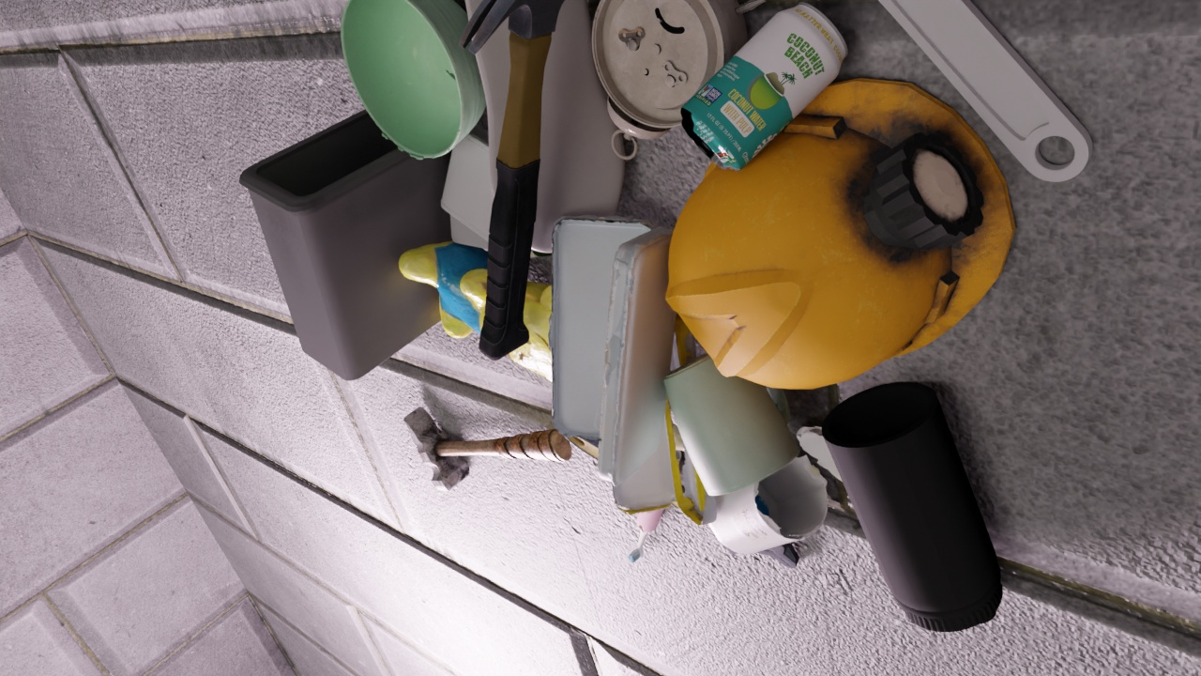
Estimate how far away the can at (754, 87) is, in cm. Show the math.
Opposite edges: (701, 149), (830, 21)
Physical size parallel to the image plane ≈ 11.4 cm
Size in the image = √((830 − 701)² + (149 − 21)²) = 182 px
Focal length ≈ 860 px
Depth = focal length × physical size ÷ size in the image = 860 × 11.4 ÷ 182 = 53.9 cm
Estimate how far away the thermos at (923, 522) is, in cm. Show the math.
Opposite edges: (869, 388), (961, 629)
Physical size parallel to the image plane ≈ 19.9 cm
Size in the image = √((961 − 869)² + (629 − 388)²) = 258 px
Depth = focal length × physical size ÷ size in the image = 860 × 19.9 ÷ 258 = 66.3 cm
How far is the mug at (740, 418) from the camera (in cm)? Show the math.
Opposite edges: (697, 360), (759, 482)
Physical size parallel to the image plane ≈ 11.3 cm
Size in the image = √((759 − 697)² + (482 − 360)²) = 137 px
Depth = focal length × physical size ÷ size in the image = 860 × 11.3 ÷ 137 = 70.9 cm
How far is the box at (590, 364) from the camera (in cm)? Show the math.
Opposite edges: (620, 220), (612, 479)
Physical size parallel to the image plane ≈ 21.6 cm
Size in the image = √((620 − 612)² + (479 − 220)²) = 259 px
Depth = focal length × physical size ÷ size in the image = 860 × 21.6 ÷ 259 = 71.7 cm
